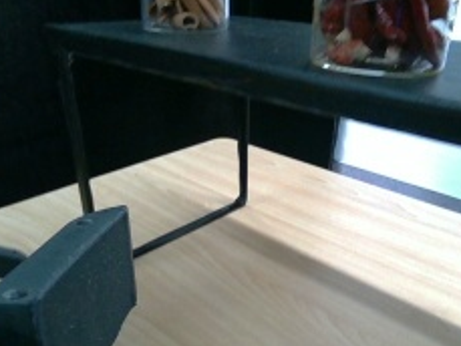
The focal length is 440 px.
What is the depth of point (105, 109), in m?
1.37
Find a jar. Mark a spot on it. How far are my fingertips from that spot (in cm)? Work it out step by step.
Where the fingertips would meet: at (305, 230), depth ≈ 11.2 cm
Jar: at (385, 5), depth ≈ 17.8 cm
Ahead = object depth - fingertip depth = 17.8 - 11.2 = 6.6 cm
Right of the fingertips ≈ 3.8 cm
Down from the fingertips ≈ -8.8 cm
Total distance = sqrt(ahead^2 + right^2 + down^2) = sqrt(6.6^2 + 3.8^2 + (-8.8)^2) = 11.6 cm
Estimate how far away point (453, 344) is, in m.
0.34
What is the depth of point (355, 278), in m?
0.42
